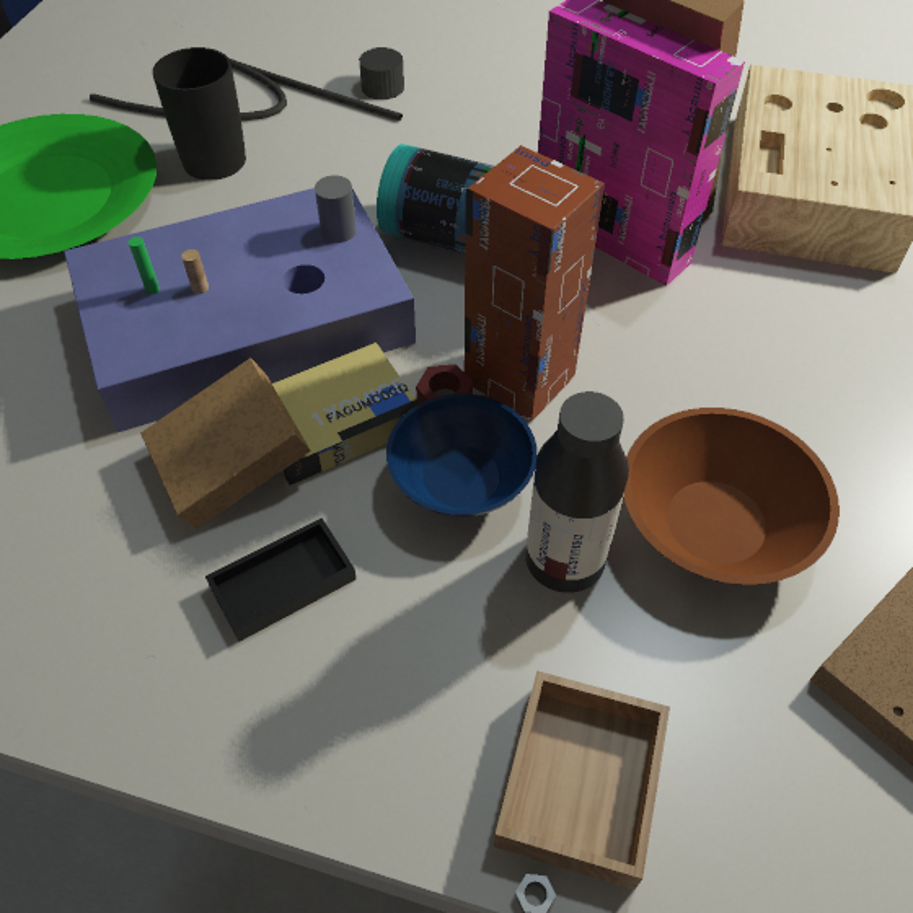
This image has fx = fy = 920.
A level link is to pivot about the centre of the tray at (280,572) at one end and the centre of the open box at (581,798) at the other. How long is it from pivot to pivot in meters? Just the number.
0.196
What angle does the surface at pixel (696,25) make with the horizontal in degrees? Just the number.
78
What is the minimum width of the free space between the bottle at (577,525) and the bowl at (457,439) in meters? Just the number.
0.013
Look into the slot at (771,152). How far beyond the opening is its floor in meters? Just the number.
0.013
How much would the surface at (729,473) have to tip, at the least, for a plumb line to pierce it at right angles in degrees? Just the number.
47
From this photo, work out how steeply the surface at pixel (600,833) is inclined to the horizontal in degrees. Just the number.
0
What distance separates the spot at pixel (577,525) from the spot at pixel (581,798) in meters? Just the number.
0.132
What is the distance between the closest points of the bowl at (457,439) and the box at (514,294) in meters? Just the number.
0.020
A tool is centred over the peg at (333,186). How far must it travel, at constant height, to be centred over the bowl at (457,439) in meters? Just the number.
0.202
